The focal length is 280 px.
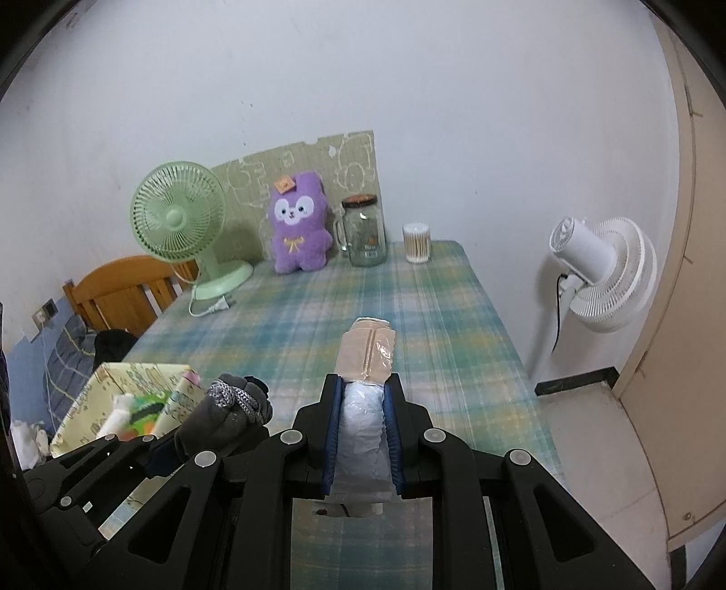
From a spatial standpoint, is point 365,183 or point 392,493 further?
point 365,183

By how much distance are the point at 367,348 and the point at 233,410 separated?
0.07 meters

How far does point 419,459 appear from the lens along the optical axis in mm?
73

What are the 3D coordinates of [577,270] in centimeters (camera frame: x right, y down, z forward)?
(47.9, -9.3, 47.7)

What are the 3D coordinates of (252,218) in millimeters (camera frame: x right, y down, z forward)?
(-278, -241, 648)

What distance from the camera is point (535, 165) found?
514 millimetres

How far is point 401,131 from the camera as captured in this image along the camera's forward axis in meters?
0.51

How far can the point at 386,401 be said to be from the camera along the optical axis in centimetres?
10.3

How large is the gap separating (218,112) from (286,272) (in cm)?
45.4

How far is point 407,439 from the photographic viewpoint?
3.03 inches

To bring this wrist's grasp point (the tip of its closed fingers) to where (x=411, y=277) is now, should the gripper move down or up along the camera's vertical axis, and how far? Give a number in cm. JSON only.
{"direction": "up", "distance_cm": 10.1}

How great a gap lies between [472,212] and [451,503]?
669 mm

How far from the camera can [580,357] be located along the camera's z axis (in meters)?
0.85

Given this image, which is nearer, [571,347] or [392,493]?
[392,493]

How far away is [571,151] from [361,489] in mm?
814

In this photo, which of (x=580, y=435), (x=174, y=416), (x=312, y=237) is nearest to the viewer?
(x=174, y=416)

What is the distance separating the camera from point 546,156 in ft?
1.62

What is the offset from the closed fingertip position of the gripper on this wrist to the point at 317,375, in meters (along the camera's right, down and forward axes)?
(-0.055, 0.042, 0.213)

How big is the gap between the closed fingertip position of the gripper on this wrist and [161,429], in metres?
0.19

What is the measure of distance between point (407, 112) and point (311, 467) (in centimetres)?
64.4

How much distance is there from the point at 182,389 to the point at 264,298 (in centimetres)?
33.1

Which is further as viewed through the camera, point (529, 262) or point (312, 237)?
point (529, 262)

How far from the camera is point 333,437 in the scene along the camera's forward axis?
0.08m

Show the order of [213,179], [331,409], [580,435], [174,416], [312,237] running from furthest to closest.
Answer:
[580,435] → [312,237] → [213,179] → [174,416] → [331,409]

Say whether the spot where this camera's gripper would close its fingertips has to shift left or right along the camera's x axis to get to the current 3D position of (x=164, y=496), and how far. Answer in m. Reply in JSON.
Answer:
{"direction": "left", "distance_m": 0.052}

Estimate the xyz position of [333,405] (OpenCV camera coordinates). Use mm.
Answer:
(-10, 33, 96)

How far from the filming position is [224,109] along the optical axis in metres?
0.48
